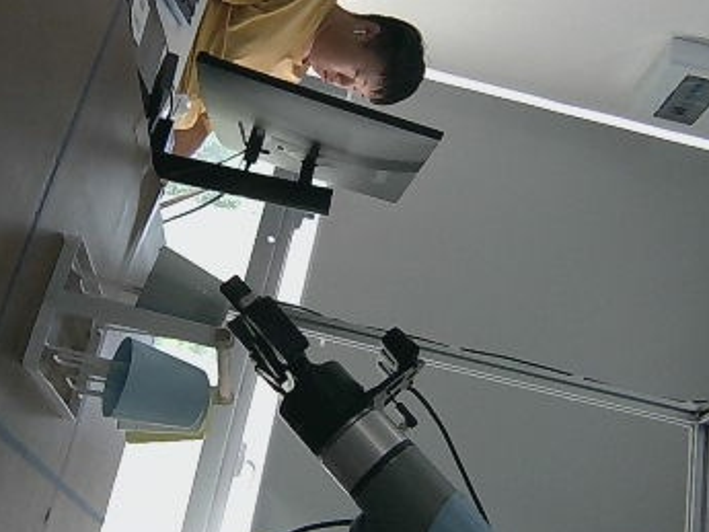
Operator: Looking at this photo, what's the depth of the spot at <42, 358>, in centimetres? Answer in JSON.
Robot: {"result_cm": 87.4}
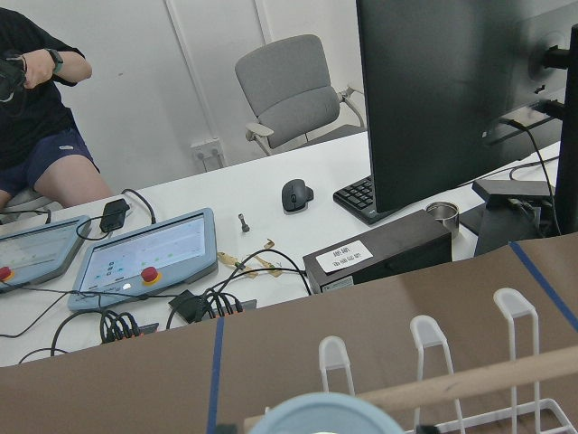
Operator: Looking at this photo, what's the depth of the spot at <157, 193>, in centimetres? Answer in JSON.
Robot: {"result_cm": 116.4}
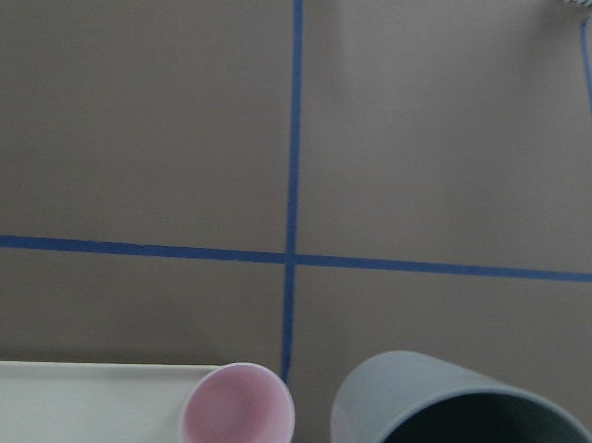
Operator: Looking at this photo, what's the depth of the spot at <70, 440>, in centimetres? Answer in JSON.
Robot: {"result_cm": 36.6}
